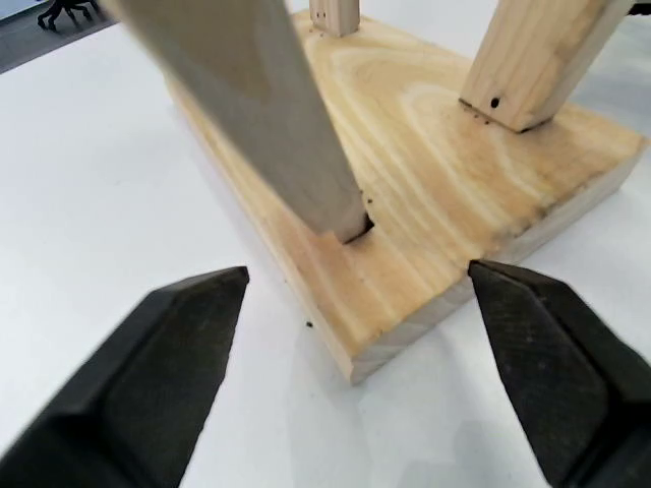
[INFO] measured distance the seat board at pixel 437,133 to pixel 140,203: 17.9 centimeters
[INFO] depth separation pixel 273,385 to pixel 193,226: 5.0 centimeters
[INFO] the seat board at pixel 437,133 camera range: 16.5 centimeters
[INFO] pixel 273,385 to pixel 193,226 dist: 10.4 centimeters
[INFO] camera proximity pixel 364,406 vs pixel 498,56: Pixel 364,406
